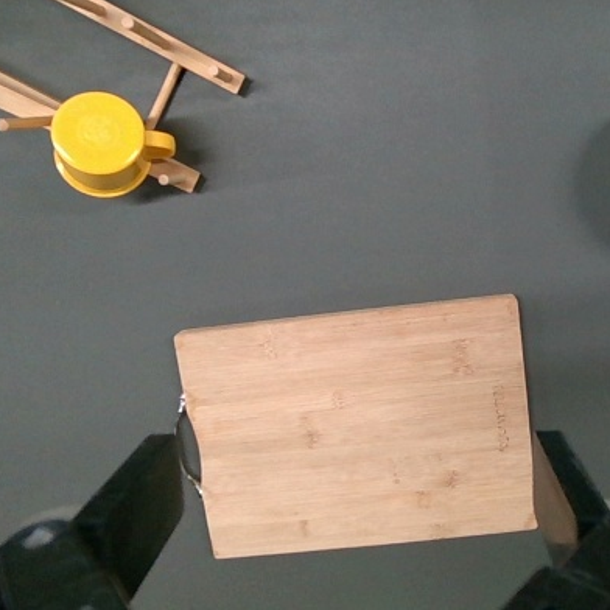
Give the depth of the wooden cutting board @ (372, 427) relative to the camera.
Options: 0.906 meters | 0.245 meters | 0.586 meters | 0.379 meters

0.586 meters

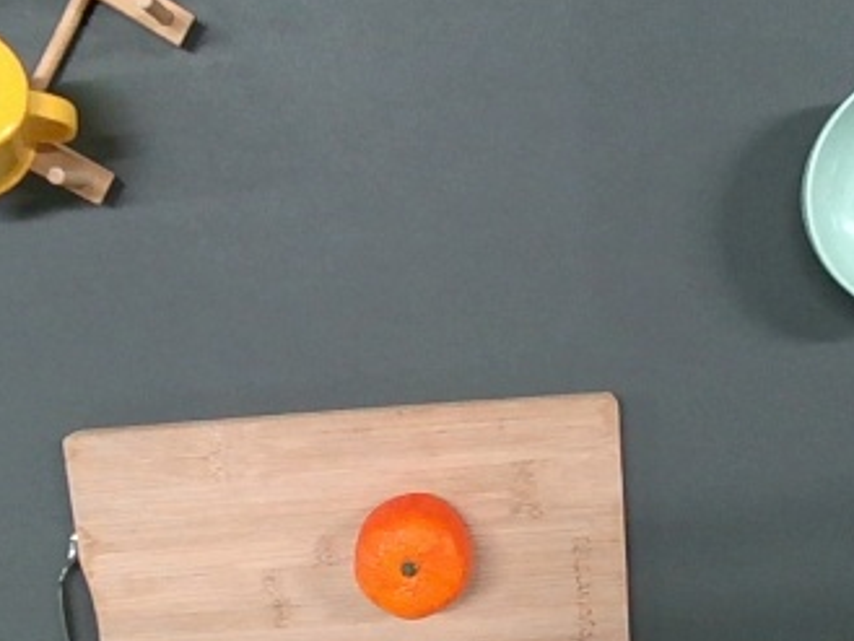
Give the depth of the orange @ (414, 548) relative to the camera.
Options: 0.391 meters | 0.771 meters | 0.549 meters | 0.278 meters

0.549 meters

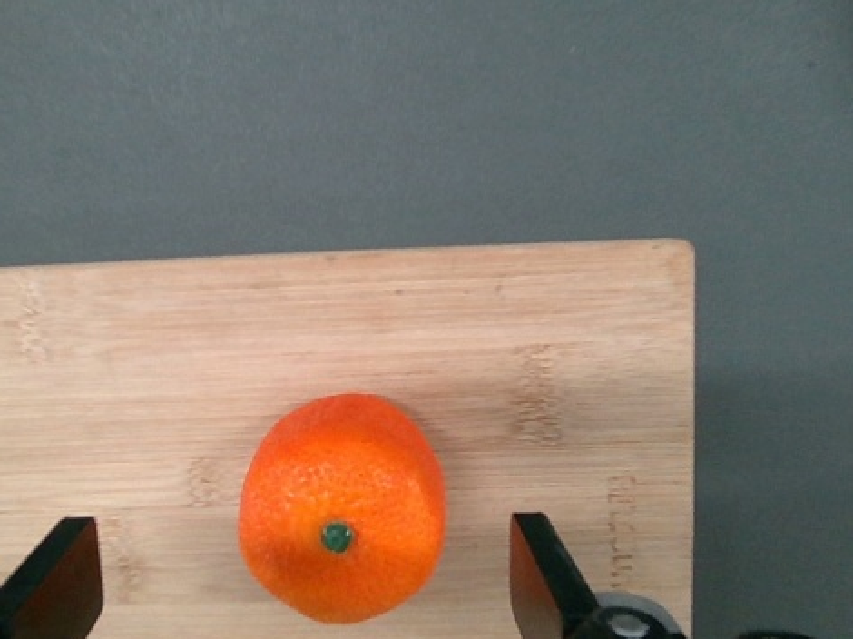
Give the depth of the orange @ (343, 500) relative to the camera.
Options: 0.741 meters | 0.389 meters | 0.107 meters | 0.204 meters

0.204 meters

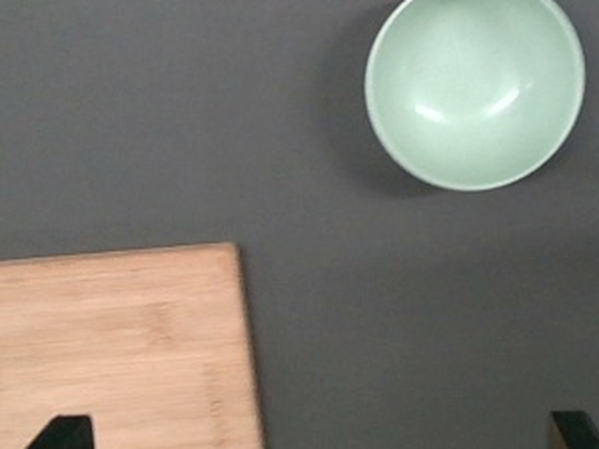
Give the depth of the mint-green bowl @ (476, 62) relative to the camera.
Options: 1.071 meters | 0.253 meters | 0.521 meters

0.521 meters

